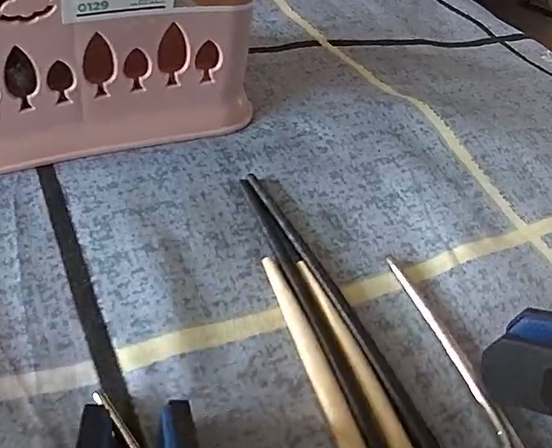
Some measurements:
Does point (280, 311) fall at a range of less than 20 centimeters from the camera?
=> Yes.
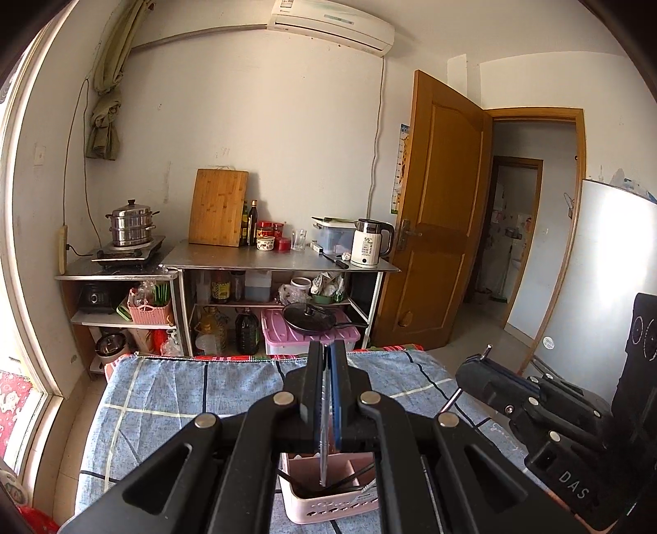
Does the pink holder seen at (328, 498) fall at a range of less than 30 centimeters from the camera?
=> Yes.
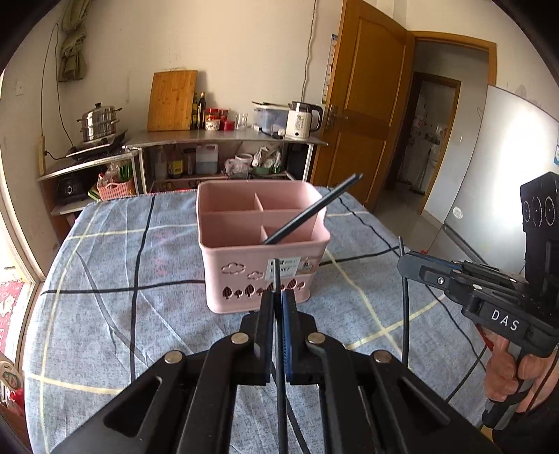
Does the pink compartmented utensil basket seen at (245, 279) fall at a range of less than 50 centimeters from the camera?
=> Yes.
